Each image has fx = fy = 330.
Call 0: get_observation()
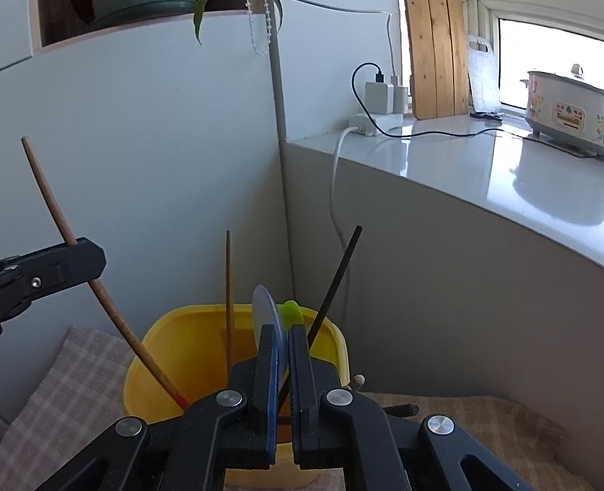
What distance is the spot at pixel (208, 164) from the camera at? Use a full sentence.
From the lens, the spot at pixel (208, 164) is about 40.9 cm away.
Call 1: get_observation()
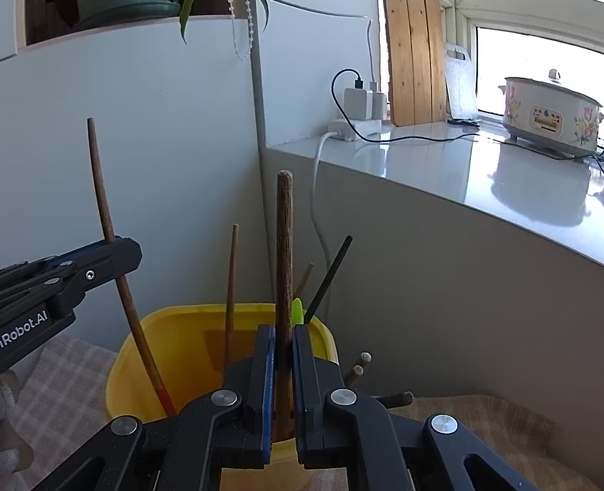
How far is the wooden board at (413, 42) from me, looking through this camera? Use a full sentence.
From the look of it, the wooden board at (413, 42) is 56.1 cm from the camera.
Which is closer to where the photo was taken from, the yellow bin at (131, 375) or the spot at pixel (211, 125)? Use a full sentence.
Of the yellow bin at (131, 375) and the spot at pixel (211, 125), the camera is closer to the yellow bin at (131, 375).
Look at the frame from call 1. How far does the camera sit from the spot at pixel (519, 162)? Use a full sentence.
The estimated depth of the spot at pixel (519, 162) from the camera is 39.7 cm.
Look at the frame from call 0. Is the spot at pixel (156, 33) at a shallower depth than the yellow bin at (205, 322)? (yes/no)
No
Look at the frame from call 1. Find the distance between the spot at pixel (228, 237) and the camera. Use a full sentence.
The spot at pixel (228, 237) sits 48.8 cm from the camera.
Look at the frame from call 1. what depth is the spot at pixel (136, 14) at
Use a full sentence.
The camera is separated from the spot at pixel (136, 14) by 26.3 cm.
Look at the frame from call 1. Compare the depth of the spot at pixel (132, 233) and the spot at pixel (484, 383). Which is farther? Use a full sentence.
Between the spot at pixel (132, 233) and the spot at pixel (484, 383), the greater distance from the camera belongs to the spot at pixel (132, 233).
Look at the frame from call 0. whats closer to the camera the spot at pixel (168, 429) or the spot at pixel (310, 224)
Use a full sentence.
Of the spot at pixel (168, 429) and the spot at pixel (310, 224), nearest the camera position is the spot at pixel (168, 429).
